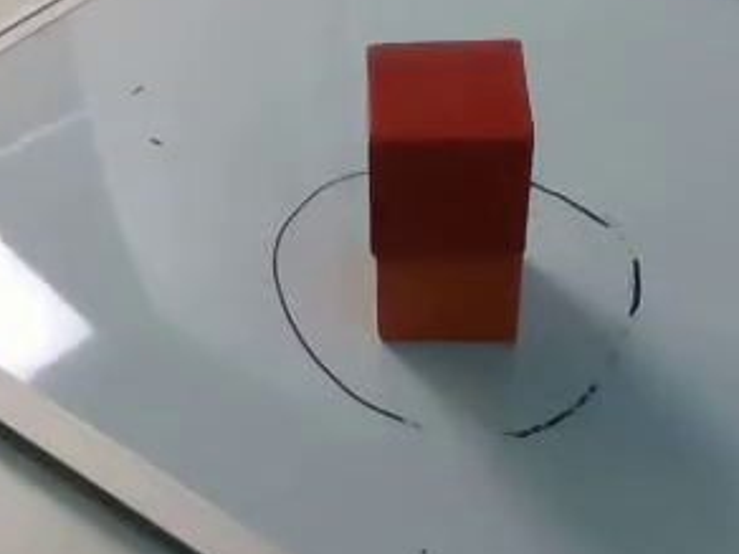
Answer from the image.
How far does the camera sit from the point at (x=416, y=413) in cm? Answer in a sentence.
The point at (x=416, y=413) lies at roughly 51.4 centimetres from the camera.
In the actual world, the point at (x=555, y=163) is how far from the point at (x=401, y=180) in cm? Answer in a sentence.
The distance of the point at (x=555, y=163) from the point at (x=401, y=180) is about 15.2 centimetres.
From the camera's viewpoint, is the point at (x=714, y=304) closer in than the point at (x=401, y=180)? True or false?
False
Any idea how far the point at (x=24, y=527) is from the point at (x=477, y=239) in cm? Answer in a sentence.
The point at (x=24, y=527) and the point at (x=477, y=239) are 17.2 centimetres apart.
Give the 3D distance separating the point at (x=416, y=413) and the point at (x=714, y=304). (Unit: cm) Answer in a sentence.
The point at (x=416, y=413) and the point at (x=714, y=304) sit about 12.0 centimetres from each other.
